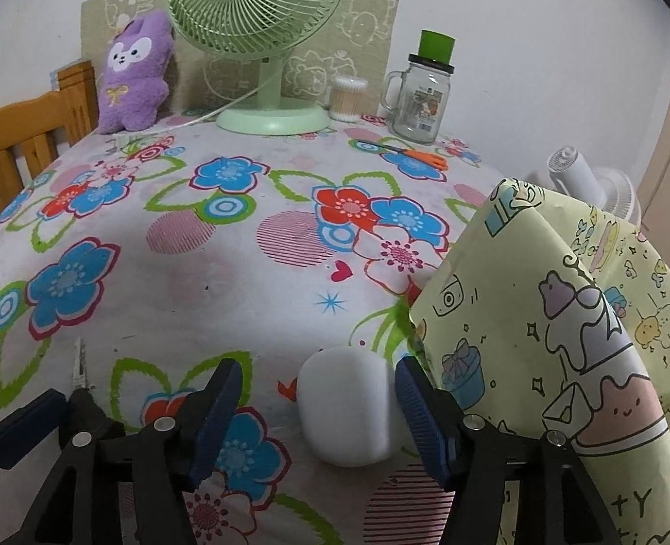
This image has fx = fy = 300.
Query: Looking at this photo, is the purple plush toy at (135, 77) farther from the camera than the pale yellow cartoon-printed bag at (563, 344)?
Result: yes
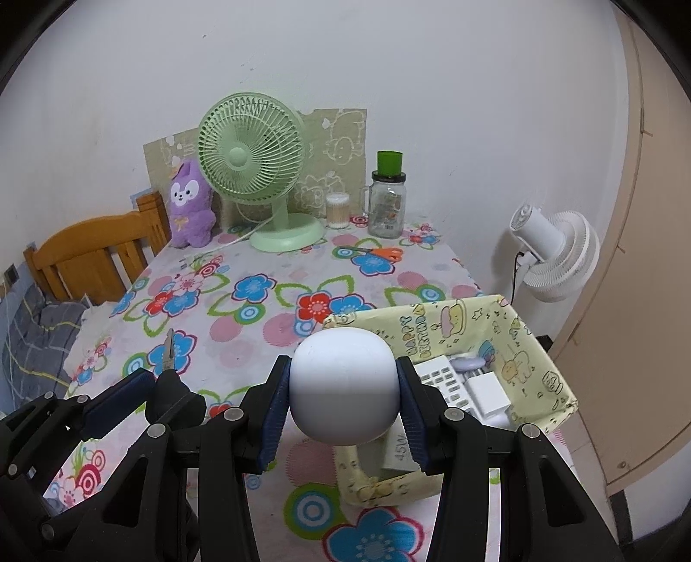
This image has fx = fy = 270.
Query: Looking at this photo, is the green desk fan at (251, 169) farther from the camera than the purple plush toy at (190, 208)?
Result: no
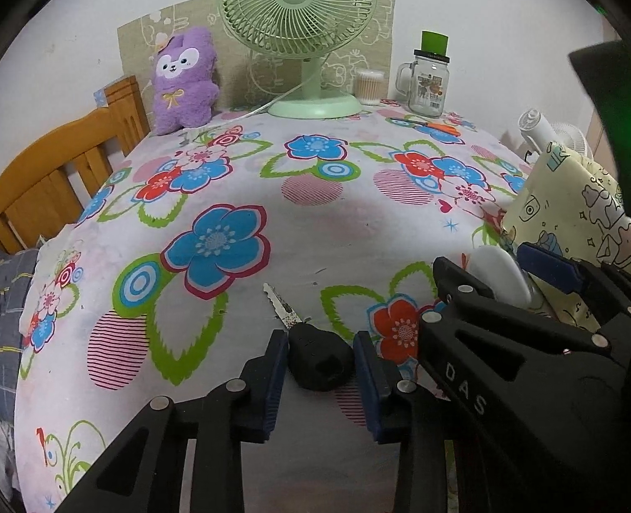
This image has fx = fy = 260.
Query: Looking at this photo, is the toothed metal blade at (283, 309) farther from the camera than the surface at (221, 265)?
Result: no
